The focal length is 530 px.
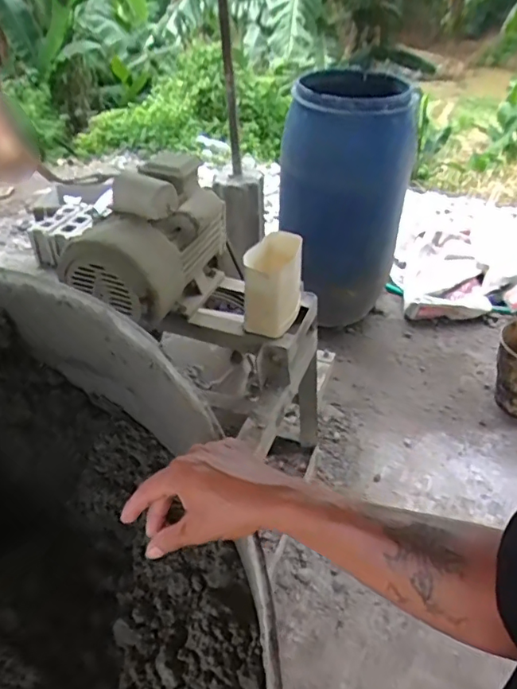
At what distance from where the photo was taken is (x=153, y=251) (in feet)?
3.74

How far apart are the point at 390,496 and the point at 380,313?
0.90 m

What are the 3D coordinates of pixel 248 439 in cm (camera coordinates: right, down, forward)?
(-2.2, 20.9, 117.5)

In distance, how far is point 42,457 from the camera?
0.84 m

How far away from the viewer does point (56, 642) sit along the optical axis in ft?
2.06

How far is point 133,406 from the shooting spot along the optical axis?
0.82 metres

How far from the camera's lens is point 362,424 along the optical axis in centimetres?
189.4

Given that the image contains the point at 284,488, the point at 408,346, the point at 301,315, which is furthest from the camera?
the point at 408,346

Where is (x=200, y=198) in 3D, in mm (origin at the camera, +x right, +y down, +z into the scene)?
(-137, -347, 1270)

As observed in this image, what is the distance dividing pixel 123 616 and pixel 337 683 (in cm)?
82.5

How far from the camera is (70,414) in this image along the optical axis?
871 mm

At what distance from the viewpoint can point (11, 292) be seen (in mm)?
815

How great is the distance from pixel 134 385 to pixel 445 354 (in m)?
1.65

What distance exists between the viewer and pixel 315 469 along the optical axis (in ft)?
5.61

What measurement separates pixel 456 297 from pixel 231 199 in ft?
3.48

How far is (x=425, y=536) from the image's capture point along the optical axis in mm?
397

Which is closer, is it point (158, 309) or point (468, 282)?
point (158, 309)

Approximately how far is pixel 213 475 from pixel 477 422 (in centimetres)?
163.6

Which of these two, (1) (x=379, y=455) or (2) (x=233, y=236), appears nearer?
(1) (x=379, y=455)

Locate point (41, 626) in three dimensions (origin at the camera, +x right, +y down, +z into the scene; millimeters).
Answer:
(-258, 335, 635)

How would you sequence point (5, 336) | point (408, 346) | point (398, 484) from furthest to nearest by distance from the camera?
1. point (408, 346)
2. point (398, 484)
3. point (5, 336)

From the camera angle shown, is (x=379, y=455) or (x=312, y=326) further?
(x=379, y=455)

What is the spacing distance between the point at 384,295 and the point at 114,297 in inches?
59.97
